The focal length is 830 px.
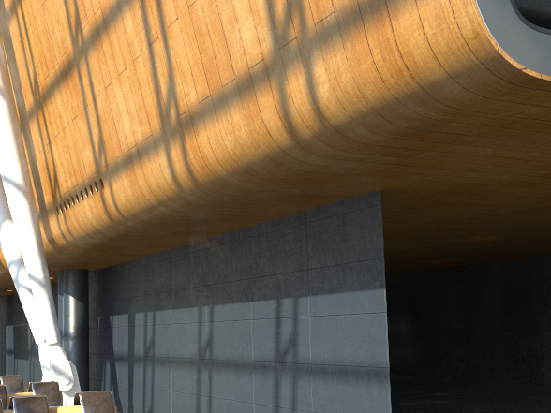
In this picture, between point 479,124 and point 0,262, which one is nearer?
point 479,124

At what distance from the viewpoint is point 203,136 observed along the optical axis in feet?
27.2

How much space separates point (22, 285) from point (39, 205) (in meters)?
1.78

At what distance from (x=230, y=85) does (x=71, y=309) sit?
11.6 m

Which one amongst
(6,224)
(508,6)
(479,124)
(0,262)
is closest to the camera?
(508,6)

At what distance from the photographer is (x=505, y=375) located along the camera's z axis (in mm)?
21762

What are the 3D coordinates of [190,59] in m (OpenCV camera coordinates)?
(-0.83, -1.44, 8.20)

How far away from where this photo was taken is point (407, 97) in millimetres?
5686

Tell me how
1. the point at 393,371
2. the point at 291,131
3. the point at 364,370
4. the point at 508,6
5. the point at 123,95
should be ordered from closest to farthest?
the point at 508,6 < the point at 291,131 < the point at 364,370 < the point at 123,95 < the point at 393,371

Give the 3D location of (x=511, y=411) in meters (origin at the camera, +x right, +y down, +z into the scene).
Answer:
(4.18, 3.64, 14.48)

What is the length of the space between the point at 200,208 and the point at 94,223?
10.4 ft

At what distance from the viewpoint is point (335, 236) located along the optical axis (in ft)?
31.3

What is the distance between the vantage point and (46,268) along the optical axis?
1447 centimetres

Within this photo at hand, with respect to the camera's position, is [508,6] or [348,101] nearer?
[508,6]

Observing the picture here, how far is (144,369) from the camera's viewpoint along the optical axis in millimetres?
15430

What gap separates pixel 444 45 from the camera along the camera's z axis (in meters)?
5.12

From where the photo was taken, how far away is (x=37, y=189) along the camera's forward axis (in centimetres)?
1474

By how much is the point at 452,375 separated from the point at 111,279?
1105 centimetres

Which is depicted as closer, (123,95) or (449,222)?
(123,95)

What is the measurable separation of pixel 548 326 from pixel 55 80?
45.5ft

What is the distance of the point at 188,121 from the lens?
336 inches

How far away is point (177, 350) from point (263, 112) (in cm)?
768

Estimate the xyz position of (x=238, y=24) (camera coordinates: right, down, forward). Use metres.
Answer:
(-0.32, -1.57, 7.23)
